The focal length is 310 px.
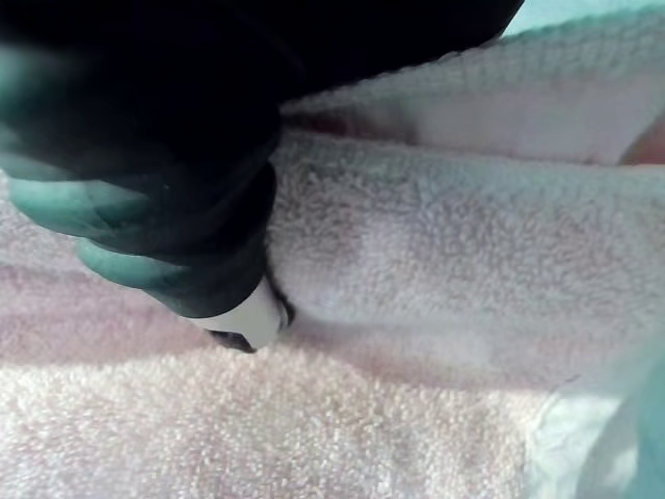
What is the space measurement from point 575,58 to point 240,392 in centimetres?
15.4

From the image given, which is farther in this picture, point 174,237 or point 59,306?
point 59,306

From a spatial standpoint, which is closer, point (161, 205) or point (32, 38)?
point (32, 38)

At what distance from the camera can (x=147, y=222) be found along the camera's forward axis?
0.205 ft

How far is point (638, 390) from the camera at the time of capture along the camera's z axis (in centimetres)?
12.0

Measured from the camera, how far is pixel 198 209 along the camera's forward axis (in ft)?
0.214

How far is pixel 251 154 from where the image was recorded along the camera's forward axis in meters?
0.065

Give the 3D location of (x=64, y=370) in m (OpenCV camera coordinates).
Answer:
(-0.100, 0.042, 0.120)

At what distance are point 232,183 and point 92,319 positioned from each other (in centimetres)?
8.7

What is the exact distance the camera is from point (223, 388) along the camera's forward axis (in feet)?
0.373

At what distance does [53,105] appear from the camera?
0.131 feet

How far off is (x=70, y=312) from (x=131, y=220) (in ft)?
0.253

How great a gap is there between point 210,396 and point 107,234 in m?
0.073

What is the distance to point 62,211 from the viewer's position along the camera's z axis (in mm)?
60

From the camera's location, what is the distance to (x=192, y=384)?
114 millimetres

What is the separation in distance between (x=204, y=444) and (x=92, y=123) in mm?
106

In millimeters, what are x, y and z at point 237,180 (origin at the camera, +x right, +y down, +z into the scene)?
(-18, -17, 66)

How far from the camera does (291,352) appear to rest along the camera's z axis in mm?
116

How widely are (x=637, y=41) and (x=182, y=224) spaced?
0.139m

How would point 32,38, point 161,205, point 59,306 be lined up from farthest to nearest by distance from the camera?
point 59,306 → point 161,205 → point 32,38

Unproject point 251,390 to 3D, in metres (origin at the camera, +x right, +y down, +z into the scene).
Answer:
(-0.027, 0.047, 0.114)

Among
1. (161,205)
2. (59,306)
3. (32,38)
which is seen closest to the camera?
(32,38)

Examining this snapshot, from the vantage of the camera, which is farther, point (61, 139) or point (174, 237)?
point (174, 237)
